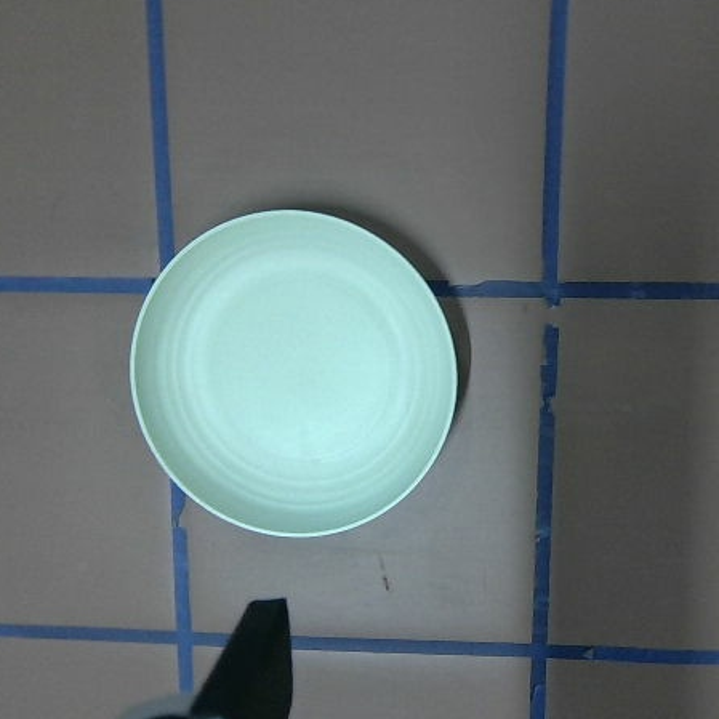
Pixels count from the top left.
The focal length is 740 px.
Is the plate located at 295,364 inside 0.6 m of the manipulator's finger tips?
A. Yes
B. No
A
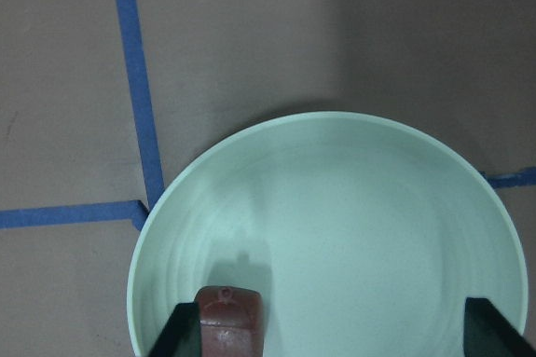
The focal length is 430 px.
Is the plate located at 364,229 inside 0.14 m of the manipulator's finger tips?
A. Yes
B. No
A
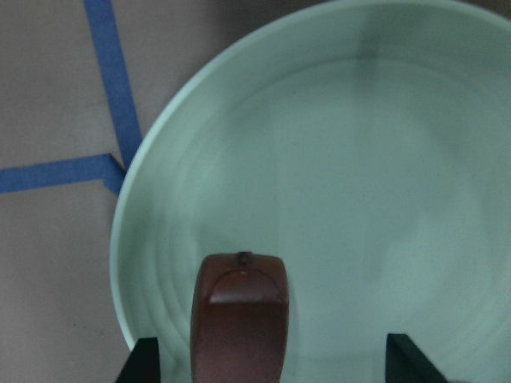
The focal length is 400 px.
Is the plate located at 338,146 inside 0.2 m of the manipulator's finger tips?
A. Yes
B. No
A
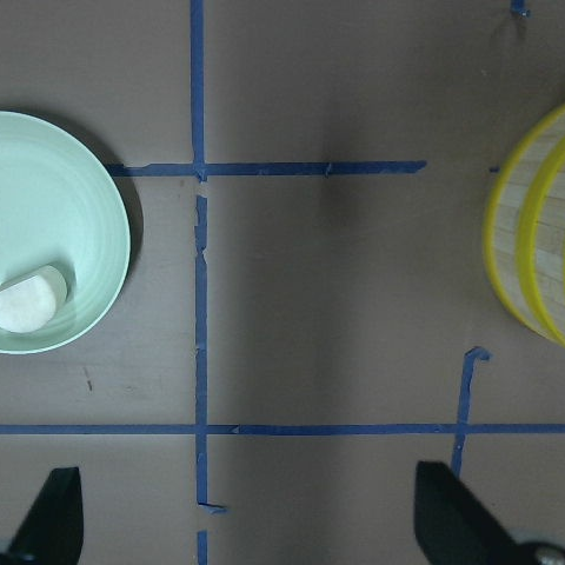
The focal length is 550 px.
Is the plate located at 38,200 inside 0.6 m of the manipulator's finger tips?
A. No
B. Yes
B
